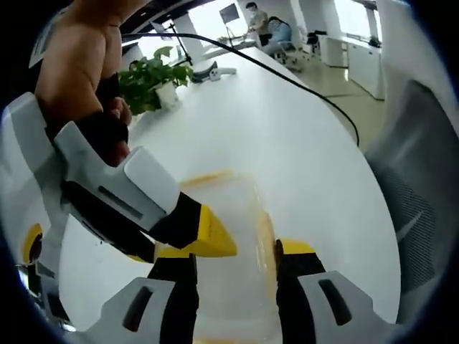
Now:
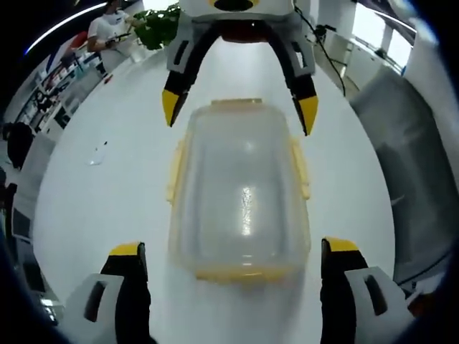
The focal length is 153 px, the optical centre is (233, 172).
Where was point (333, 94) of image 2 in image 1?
[342, 151]
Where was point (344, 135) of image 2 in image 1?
[351, 241]
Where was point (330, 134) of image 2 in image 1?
[328, 249]
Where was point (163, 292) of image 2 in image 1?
out of view
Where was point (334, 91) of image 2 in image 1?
[343, 142]
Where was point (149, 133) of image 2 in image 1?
hidden
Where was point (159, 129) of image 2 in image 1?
hidden
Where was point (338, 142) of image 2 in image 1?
[338, 261]
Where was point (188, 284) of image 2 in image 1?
out of view
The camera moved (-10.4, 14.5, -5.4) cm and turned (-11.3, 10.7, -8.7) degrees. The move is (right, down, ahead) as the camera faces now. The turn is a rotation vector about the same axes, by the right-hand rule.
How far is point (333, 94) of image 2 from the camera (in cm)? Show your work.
Match in image 1: (342, 151)
Lens distortion: too large to triangulate
Estimated depth: about 28.8 cm
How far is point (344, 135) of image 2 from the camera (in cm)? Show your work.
Match in image 1: (351, 241)
Lens distortion: too large to triangulate
Estimated depth: about 22.6 cm
